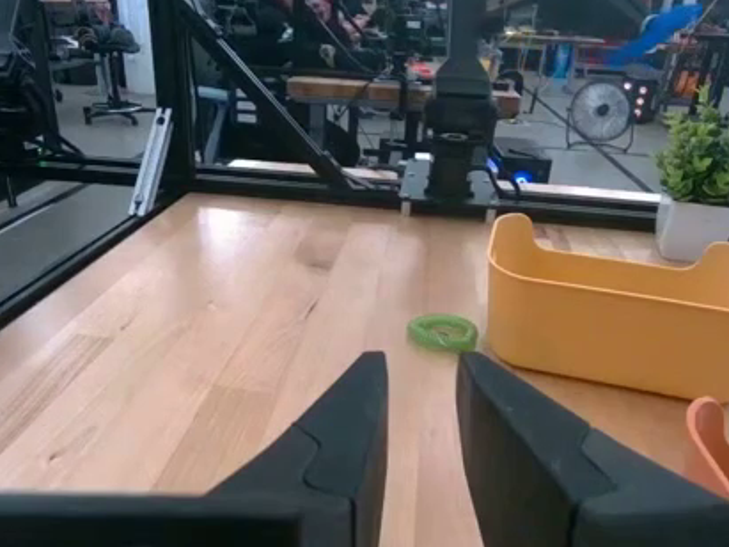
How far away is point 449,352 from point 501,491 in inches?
14.88

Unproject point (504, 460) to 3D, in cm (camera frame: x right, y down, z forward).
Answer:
(1.9, 2.6, 7.9)

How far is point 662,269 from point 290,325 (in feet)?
1.066

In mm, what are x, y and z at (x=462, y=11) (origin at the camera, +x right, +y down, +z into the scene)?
(111, -297, 664)

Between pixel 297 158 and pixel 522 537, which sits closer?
pixel 522 537

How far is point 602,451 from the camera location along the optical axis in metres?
0.067

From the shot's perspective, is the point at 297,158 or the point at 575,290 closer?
the point at 575,290

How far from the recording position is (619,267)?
0.509 m

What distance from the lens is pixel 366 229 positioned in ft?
2.295

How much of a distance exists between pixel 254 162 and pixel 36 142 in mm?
341

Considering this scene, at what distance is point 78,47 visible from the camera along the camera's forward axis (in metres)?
3.662

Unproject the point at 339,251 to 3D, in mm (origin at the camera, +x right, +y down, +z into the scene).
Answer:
(-27, -24, 635)

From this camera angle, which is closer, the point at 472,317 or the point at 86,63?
the point at 472,317

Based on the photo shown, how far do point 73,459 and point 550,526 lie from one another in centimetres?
33.2

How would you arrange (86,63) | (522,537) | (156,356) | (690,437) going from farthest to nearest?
1. (86,63)
2. (156,356)
3. (690,437)
4. (522,537)

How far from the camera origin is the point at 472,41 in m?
0.671

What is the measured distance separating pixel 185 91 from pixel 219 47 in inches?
2.81

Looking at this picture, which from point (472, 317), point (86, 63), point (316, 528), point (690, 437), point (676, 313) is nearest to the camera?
point (316, 528)

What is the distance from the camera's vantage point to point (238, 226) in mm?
690

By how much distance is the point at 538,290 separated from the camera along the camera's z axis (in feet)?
1.286

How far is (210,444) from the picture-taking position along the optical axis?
1.121ft

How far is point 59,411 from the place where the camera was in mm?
364

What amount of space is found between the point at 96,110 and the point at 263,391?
3754 mm
